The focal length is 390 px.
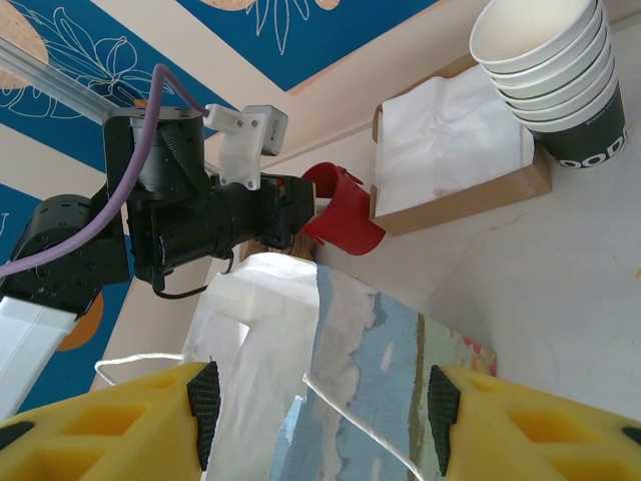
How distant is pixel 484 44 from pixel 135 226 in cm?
31.8

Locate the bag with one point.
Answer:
(401, 361)

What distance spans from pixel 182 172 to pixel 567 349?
0.364m

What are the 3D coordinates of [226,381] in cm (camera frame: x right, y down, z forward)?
(-7.4, 11.4, 31.9)

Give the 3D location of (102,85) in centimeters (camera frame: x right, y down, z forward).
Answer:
(-44.3, -31.8, 80.1)

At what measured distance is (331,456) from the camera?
0.217 metres

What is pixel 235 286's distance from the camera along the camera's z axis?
30.9 centimetres

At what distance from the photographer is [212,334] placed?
0.316m

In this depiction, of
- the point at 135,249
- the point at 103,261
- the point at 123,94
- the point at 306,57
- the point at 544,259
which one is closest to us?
the point at 103,261

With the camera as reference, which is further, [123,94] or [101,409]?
[123,94]

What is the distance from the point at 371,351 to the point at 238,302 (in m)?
0.119

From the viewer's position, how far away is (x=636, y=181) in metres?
0.369

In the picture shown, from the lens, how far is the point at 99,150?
0.856 m

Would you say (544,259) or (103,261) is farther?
(544,259)

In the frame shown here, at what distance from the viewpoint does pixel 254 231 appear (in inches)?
14.59

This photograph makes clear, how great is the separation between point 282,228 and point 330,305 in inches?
6.05

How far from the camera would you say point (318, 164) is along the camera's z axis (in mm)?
552

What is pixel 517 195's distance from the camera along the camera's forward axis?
43.4 cm
